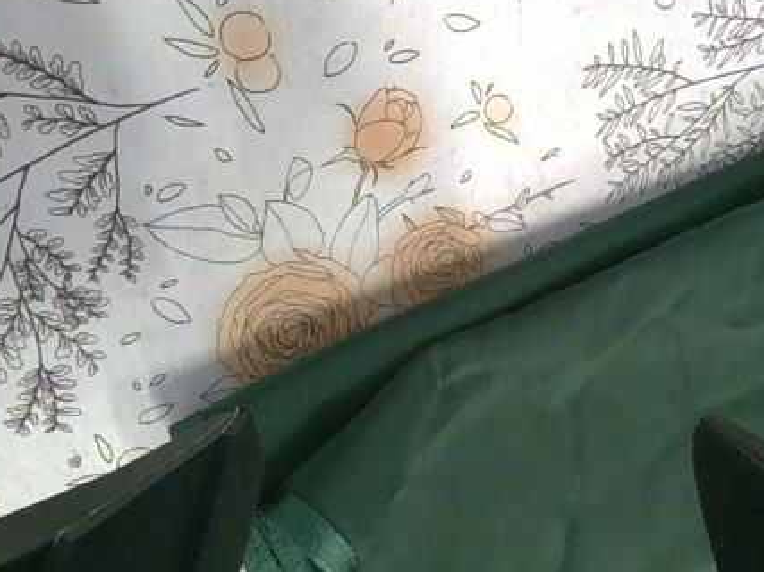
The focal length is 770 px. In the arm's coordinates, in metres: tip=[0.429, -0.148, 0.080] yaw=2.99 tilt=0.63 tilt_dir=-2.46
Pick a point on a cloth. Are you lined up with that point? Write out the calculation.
Cloth: pixel (482, 569)
Where the gripper would land, going straight down: (374, 314)
Gap right in the image: about 0.031 m
Gap up in the image: about -0.096 m
Image right, in the arm's axes = (cos(yaw), sin(yaw)) = (cos(2.99), sin(2.99)) = (-0.989, 0.151)
Image up, in the arm's axes = (-sin(yaw), cos(yaw)) = (-0.151, -0.989)
Move = gap right * image right + gap up * image up = 0.031 * (-0.989, 0.151) + (-0.096) * (-0.151, -0.989) = (-0.016, 0.100) m
Goal = tip + move = (0.429, -0.148) + (-0.016, 0.100) = (0.413, -0.048) m
Distance to move = sqrt((-0.016)^2 + 0.100^2) = 0.101 m
Lined up (within 0.02 m)? 0.101 >= 0.02, so no
